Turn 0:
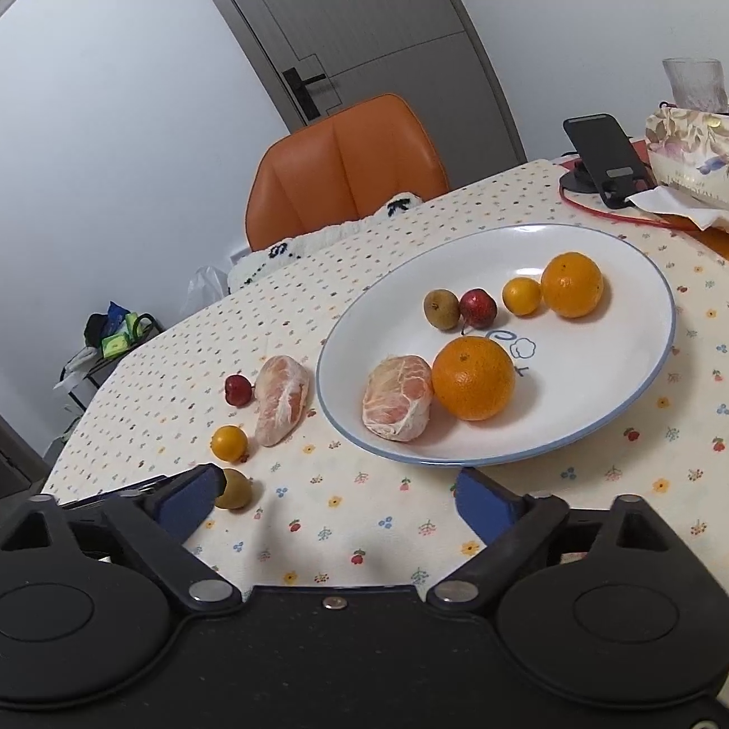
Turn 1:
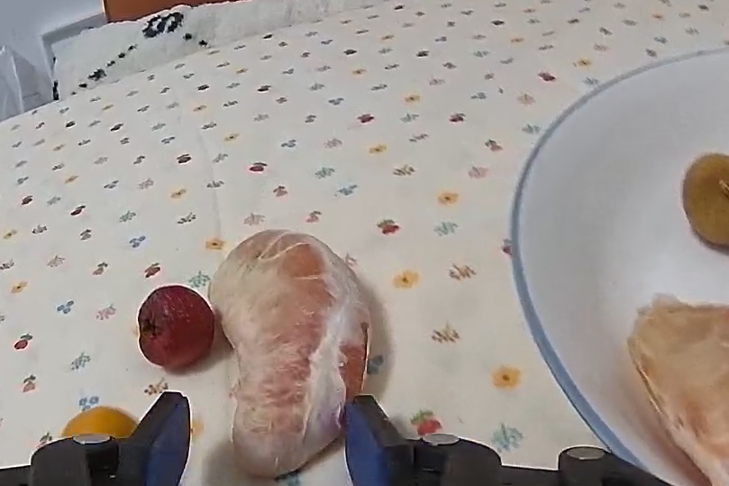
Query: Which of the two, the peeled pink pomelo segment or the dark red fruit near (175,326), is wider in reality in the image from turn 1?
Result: peeled pink pomelo segment
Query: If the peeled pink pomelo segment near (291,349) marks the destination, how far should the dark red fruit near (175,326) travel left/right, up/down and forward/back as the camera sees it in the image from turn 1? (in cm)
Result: right: 3.3; down: 0.1; back: 3.5
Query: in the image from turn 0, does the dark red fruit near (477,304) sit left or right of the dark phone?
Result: left
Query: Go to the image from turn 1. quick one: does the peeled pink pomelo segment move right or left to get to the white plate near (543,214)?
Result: right
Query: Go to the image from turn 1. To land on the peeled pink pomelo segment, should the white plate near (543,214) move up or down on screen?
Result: down
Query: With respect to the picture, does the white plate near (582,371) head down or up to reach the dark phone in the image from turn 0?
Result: up
